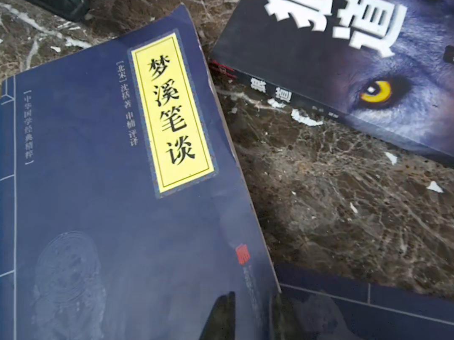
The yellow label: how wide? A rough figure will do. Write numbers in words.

One inch

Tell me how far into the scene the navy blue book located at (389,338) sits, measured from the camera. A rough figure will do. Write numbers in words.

Five inches

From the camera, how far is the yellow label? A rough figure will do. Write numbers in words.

Six inches

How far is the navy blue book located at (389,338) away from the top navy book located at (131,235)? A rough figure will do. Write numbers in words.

Five inches

